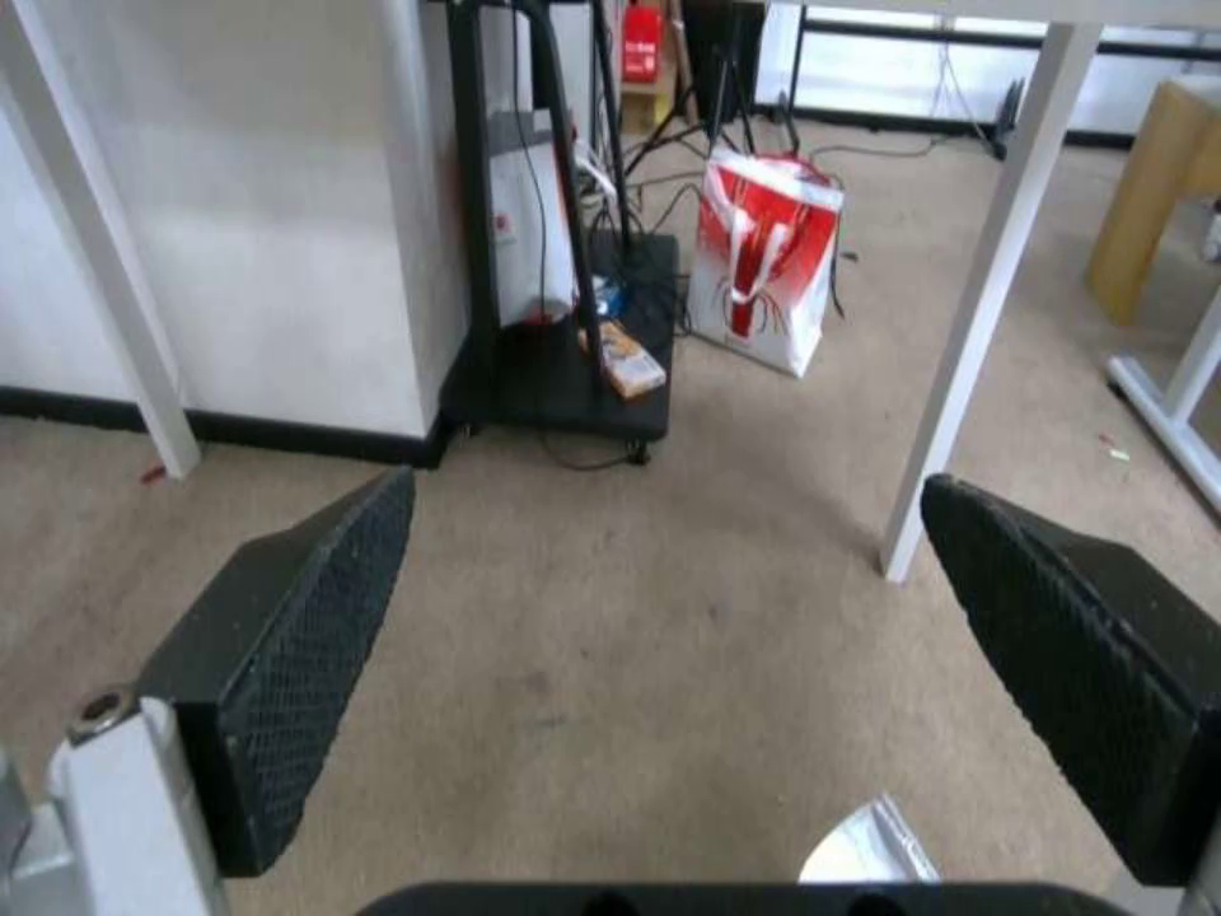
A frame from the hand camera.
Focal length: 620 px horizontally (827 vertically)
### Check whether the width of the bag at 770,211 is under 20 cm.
No.

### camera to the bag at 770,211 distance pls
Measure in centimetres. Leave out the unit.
122.9

